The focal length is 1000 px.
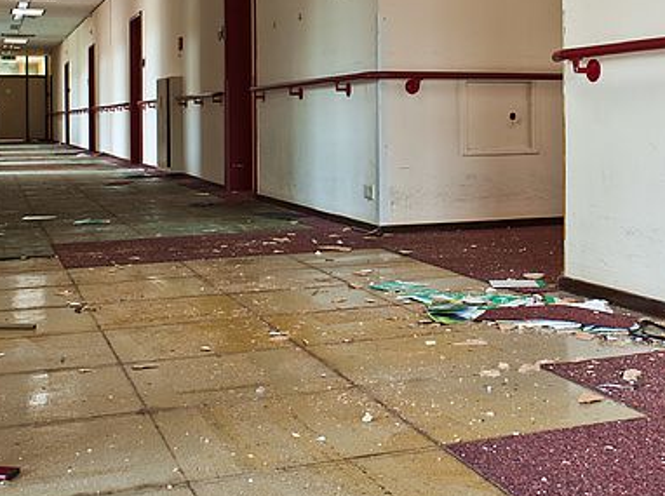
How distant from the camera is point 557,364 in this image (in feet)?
9.64

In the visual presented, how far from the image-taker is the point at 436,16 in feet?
20.3

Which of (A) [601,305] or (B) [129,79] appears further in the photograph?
(B) [129,79]

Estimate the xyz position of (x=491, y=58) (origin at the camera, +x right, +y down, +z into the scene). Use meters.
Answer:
(1.03, -1.23, 6.34)

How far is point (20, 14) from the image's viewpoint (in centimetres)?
2161

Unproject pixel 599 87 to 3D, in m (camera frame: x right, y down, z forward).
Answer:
(1.07, -0.64, 3.90)

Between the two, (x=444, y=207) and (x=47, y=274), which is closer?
(x=47, y=274)

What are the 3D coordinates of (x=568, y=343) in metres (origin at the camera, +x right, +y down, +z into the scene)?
(0.77, 0.31, 3.21)

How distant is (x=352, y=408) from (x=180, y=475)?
0.57 m

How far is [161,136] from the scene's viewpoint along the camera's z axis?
1357cm

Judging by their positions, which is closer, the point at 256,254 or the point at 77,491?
the point at 77,491

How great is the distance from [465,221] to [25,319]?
131 inches

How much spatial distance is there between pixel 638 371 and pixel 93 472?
152 centimetres

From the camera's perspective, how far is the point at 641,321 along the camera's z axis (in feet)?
11.6

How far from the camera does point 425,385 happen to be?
274cm

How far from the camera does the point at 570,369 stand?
2.88 metres

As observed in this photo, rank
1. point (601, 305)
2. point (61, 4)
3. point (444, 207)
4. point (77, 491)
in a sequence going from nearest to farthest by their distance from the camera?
point (77, 491), point (601, 305), point (444, 207), point (61, 4)

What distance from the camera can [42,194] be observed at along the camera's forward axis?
1021cm

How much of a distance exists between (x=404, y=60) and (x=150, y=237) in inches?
75.7

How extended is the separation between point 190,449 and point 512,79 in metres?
4.65

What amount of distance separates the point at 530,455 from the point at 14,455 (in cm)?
112

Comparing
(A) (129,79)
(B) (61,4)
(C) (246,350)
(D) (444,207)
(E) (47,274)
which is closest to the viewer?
(C) (246,350)

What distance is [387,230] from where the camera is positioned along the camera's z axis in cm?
628
